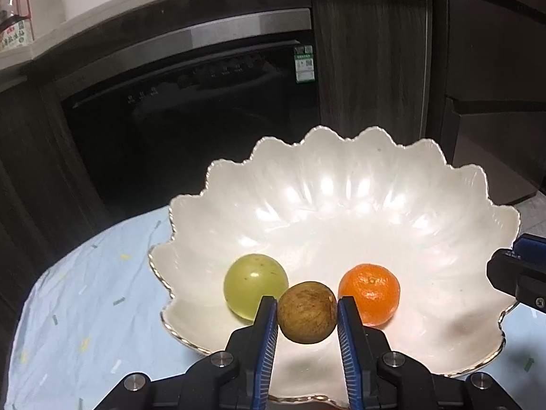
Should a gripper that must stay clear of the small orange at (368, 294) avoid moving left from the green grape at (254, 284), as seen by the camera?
No
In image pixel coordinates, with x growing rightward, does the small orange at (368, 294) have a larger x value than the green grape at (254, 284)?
Yes
